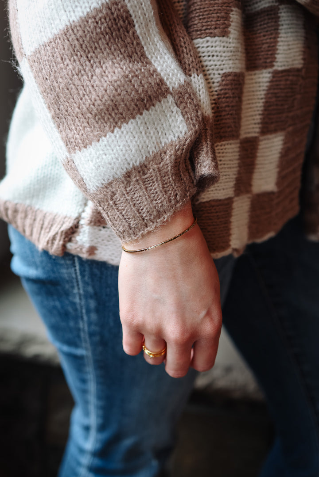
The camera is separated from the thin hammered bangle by 380 millimetres.
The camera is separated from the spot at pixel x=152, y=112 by 360 millimetres.
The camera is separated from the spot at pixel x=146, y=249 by 382 millimetres.
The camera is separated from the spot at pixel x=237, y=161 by 422 millimetres.
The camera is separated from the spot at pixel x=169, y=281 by 385 millimetres.
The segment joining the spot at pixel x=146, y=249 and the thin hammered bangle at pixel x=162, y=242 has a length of 14 millimetres.
